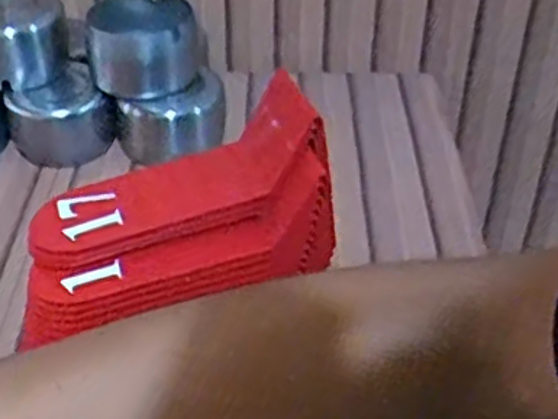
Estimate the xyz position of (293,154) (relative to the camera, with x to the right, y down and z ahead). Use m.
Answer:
(0.007, -0.028, 0.436)

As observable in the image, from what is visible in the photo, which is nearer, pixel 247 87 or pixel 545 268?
pixel 545 268

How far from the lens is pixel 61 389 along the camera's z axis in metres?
0.32

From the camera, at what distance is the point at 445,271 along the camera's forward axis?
358mm

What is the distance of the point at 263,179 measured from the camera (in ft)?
1.45

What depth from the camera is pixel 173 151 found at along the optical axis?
61.2cm

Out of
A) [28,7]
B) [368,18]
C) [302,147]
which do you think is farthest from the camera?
[368,18]

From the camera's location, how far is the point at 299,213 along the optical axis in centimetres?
43.5

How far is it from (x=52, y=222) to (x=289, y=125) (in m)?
0.14

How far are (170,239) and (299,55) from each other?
0.34m

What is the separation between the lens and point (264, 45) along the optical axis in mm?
736

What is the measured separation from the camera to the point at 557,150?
0.84 metres

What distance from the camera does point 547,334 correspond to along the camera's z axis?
0.32 metres

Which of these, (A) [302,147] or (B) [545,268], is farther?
(A) [302,147]

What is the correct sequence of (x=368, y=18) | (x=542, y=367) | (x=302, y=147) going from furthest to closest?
(x=368, y=18), (x=302, y=147), (x=542, y=367)

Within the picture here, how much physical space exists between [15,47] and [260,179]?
269mm

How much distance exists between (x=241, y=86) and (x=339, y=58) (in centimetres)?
9.1

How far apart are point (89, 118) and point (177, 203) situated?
0.21 meters

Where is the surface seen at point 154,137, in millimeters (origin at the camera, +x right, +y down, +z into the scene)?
(-91, -53, 606)

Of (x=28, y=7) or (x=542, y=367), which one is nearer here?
(x=542, y=367)

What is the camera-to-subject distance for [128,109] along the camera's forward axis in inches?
23.62

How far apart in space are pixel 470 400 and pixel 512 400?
0.051 feet

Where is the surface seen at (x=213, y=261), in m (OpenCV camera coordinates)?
(-0.035, 0.027, 0.440)
